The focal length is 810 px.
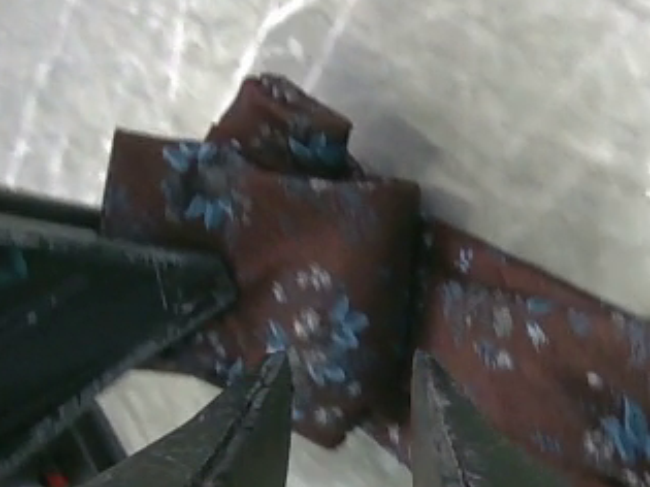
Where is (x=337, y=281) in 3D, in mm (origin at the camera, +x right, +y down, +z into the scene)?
(3, 9, 185)

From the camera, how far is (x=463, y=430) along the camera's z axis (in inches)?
4.08

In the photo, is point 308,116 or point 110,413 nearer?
point 308,116

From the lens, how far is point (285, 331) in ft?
0.636

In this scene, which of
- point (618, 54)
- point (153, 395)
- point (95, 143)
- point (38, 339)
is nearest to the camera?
point (618, 54)

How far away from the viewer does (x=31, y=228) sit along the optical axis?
18.6 centimetres

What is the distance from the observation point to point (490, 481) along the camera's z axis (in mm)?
86

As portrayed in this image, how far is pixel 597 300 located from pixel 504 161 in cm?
3.8

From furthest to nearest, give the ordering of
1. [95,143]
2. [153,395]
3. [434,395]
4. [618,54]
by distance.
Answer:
1. [95,143]
2. [153,395]
3. [618,54]
4. [434,395]

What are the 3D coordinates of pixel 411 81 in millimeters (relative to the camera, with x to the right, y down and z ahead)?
(22, -41, 205)

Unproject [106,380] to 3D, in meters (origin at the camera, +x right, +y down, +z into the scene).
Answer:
(-0.051, 0.032, 0.193)

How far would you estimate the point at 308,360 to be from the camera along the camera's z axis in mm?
191

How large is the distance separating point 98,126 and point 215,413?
0.282m

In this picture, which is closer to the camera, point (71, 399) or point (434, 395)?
point (434, 395)

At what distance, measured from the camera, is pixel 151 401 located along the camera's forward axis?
35.4 cm

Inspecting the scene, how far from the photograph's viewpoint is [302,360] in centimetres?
19.2

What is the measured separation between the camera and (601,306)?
0.162 metres

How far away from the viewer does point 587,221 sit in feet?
0.545

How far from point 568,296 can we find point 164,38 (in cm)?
20.2

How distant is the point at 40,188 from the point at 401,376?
0.992 ft

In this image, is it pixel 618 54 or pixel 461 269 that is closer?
pixel 618 54

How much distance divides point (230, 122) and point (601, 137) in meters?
0.090

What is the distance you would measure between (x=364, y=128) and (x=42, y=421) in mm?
109
